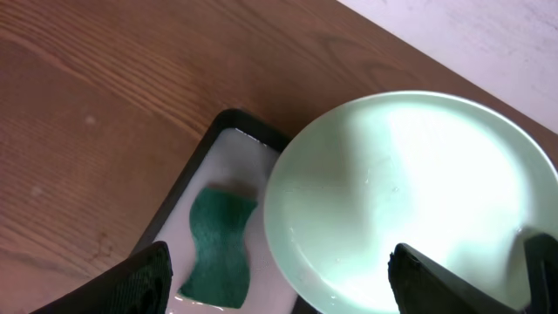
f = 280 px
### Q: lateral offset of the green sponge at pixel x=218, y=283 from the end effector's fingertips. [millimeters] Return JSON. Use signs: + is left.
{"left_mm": 62}

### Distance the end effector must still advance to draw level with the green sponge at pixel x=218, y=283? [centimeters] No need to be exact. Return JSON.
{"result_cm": 13}

